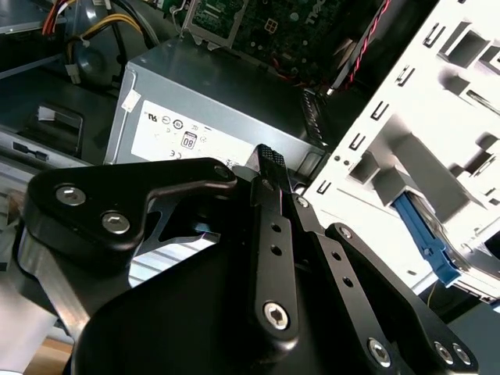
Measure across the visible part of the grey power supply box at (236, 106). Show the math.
True size ≈ 14.8 cm
Edge pixels: (119, 99), (306, 111)
Size in pixels = √((306 − 119)² + (111 − 99)²) = 187 px
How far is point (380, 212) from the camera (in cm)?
43.3
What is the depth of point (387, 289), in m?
0.095
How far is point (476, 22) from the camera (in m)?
0.298
